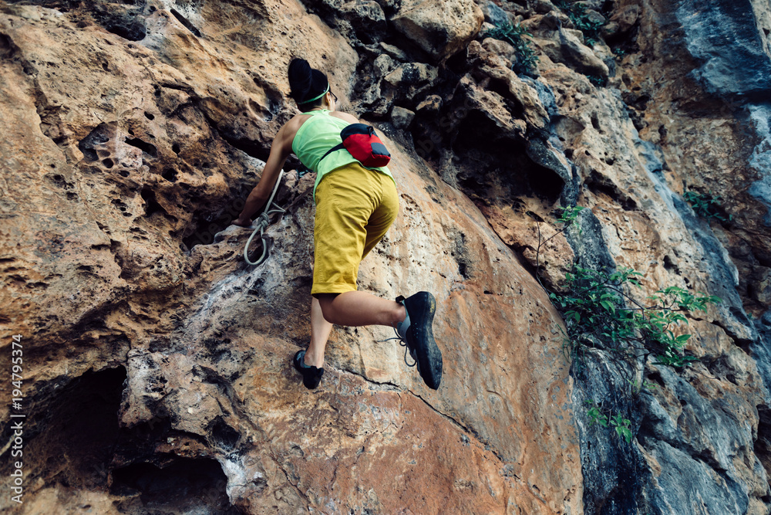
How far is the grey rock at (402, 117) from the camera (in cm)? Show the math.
Edges: (391, 111), (413, 118)
Real size ≈ 22.7 cm
Size in pixels = √((413 − 391)² + (118 − 111)²) = 23 px
Focal length ≈ 420 px
Depth = focal length × real size ÷ size in pixels = 420 × 22.7 ÷ 23 = 414.5 cm
